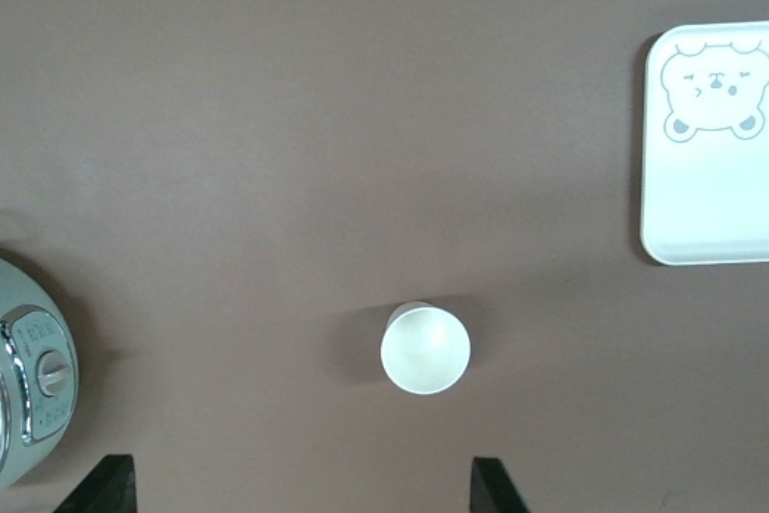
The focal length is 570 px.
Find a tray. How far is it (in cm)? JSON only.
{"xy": [724, 83], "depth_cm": 52.9}
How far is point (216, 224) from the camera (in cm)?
56.5
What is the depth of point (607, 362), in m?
0.57
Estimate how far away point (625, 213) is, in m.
0.55
